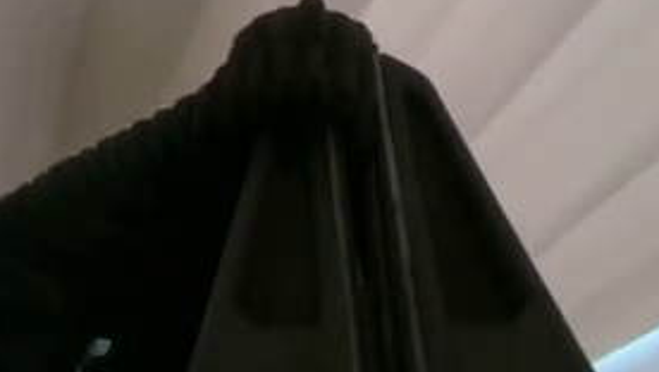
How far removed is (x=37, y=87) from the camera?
91.9cm

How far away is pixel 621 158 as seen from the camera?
888mm

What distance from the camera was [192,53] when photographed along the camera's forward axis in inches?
33.29

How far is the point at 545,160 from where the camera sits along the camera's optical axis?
35.72 inches

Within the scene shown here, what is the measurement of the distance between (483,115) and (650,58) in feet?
0.576

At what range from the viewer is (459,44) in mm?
782

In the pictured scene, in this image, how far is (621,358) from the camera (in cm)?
123.2

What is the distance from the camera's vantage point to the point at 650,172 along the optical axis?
90.1cm

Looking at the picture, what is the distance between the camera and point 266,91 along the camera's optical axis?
0.105 metres

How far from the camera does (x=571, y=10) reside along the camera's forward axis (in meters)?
0.730

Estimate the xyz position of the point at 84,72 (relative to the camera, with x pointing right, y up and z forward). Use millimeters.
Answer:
(-288, 133, 897)

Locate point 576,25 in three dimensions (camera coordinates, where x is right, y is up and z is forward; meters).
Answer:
(0.232, 0.153, 0.742)

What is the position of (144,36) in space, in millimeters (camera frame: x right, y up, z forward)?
(-204, 164, 838)
